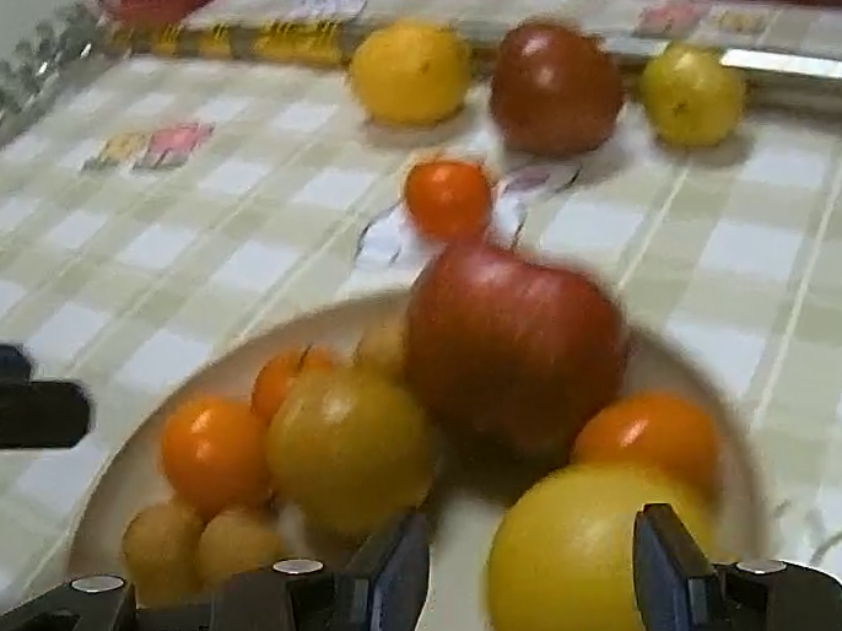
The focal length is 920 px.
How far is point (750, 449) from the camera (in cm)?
23.6
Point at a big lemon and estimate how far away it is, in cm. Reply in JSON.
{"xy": [562, 613], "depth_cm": 18.4}
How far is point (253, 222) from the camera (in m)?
0.414
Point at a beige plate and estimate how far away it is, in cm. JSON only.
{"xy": [474, 491], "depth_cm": 26.6}
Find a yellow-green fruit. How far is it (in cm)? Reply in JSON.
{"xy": [692, 97], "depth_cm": 38.8}
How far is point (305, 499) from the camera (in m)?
0.243
